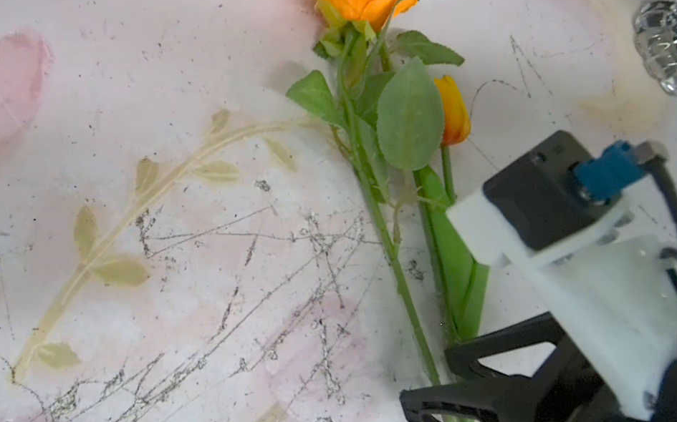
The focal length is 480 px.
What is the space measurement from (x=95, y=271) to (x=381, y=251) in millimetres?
175

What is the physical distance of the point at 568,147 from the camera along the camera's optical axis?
22.4 centimetres

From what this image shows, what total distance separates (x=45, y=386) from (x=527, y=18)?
440 millimetres

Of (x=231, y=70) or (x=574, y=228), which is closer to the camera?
(x=574, y=228)

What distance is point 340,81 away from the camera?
0.32m

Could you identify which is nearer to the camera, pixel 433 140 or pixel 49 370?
pixel 49 370

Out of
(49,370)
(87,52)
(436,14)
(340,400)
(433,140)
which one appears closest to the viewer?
(49,370)

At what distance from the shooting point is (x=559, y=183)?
0.21 meters

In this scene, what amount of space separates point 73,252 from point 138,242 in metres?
0.04

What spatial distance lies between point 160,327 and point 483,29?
0.33 metres

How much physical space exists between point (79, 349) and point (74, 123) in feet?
0.37

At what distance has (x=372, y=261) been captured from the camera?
318 millimetres

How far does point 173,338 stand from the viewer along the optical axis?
9.50 inches

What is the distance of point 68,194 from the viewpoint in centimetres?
22.6

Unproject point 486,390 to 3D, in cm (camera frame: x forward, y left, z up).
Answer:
(23.6, -5.8, -7.1)

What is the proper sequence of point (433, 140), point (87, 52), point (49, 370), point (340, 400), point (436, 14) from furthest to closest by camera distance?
1. point (436, 14)
2. point (433, 140)
3. point (340, 400)
4. point (87, 52)
5. point (49, 370)

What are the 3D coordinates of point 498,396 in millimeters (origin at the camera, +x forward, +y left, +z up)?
(229, -60, -71)

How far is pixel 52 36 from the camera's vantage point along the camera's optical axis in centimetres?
23.8

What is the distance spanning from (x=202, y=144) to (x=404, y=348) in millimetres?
166

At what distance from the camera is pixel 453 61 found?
1.206 ft

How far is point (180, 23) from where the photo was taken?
0.931 feet

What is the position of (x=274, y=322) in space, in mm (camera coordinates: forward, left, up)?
(274, 37, -58)

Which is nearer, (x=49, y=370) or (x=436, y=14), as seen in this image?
(x=49, y=370)
